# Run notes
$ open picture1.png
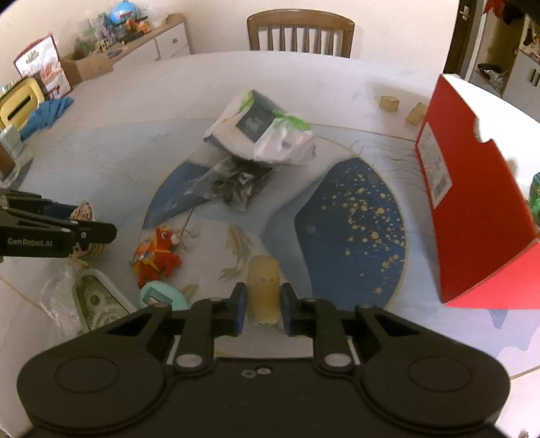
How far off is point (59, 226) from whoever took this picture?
131 mm
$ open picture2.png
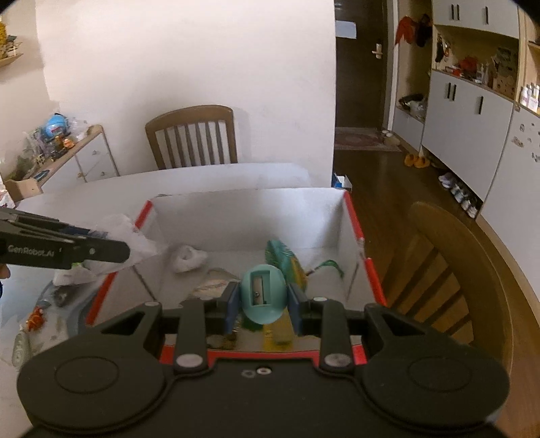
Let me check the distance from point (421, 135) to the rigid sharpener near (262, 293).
2605 mm
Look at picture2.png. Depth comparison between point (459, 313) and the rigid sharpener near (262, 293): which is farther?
point (459, 313)
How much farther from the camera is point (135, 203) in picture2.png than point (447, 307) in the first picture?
369 mm
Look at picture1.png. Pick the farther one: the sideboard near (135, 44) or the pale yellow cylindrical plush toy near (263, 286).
the sideboard
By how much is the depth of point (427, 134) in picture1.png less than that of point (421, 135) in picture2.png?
1773 mm
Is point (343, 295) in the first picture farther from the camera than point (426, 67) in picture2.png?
no
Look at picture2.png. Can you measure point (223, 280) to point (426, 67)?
2981 mm
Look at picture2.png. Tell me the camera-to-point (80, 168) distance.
968 mm
